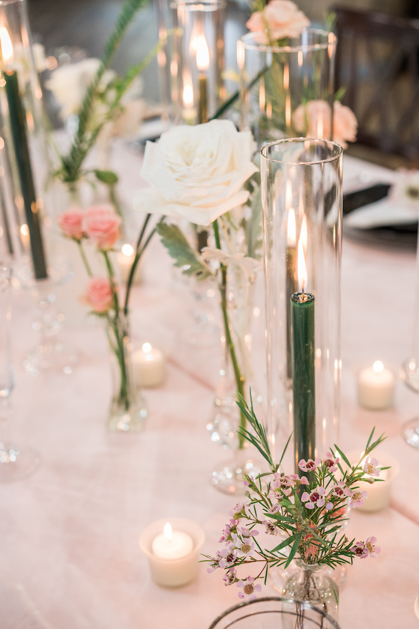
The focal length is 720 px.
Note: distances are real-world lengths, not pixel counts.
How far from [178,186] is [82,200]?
67 cm

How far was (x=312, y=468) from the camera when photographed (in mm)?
570

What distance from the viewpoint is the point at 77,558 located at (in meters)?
0.79

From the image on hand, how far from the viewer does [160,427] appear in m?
1.00

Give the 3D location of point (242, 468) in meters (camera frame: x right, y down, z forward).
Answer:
(0.04, 0.19, 0.87)

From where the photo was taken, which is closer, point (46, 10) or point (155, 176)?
point (155, 176)

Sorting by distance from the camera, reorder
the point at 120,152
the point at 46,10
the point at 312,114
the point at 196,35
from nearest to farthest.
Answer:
the point at 312,114 < the point at 196,35 < the point at 120,152 < the point at 46,10

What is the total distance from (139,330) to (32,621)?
0.60m

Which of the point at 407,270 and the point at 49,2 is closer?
the point at 407,270

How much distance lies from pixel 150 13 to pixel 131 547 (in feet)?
19.4

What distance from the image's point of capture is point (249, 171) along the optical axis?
691 millimetres

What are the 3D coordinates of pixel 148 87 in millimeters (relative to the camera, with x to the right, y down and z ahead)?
(-421, -1560, 4926)

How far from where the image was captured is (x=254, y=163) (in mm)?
768

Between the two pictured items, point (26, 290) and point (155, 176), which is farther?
point (26, 290)

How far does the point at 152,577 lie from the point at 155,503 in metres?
0.12

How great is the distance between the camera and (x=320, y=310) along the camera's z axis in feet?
2.17

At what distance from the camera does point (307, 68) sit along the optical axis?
93cm

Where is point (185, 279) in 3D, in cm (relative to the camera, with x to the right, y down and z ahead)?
(-4, -6, 130)

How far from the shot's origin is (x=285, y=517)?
1.88 ft

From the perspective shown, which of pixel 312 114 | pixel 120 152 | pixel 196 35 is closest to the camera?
pixel 312 114

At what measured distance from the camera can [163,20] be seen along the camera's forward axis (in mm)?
1340

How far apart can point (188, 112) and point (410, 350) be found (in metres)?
0.55

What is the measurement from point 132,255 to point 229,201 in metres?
0.58
